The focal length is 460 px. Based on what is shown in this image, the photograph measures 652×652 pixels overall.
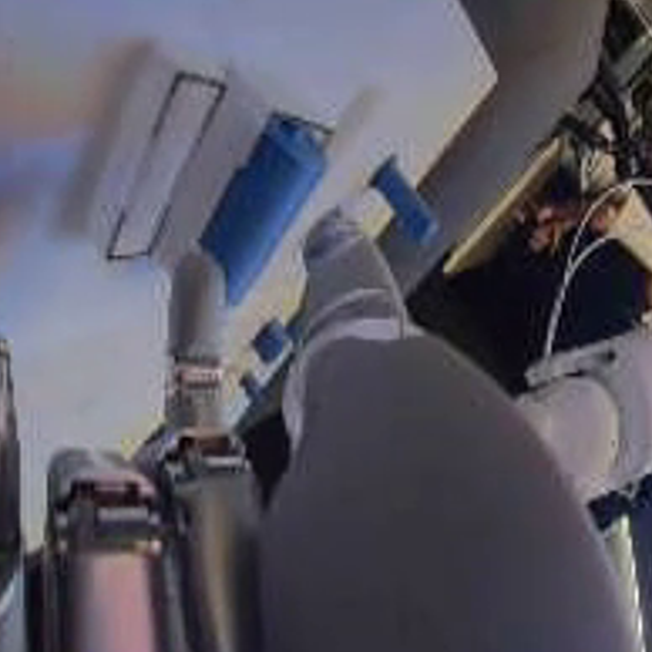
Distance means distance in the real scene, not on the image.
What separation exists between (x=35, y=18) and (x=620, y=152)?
3.099 ft

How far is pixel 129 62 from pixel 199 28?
2.1 cm

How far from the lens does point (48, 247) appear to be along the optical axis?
0.397 ft

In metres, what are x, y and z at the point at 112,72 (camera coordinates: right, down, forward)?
(-0.052, -0.053, 0.101)

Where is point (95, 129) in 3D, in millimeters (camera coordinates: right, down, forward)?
(-60, -44, 108)

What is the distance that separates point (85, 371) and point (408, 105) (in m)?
0.196

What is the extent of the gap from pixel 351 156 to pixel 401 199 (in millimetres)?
36

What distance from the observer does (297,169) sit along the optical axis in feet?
0.467

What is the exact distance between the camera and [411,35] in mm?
192

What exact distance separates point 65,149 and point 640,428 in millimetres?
446

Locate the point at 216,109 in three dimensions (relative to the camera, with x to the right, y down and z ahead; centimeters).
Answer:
(-2.9, -4.9, 12.1)

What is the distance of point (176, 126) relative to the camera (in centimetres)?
11.4

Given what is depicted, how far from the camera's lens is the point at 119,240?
0.127 m

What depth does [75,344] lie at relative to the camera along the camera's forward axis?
162 mm

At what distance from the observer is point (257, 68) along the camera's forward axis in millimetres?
140

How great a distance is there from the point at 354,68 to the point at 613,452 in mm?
340

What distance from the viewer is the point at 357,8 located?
15.4 centimetres

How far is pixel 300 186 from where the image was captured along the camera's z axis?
147mm
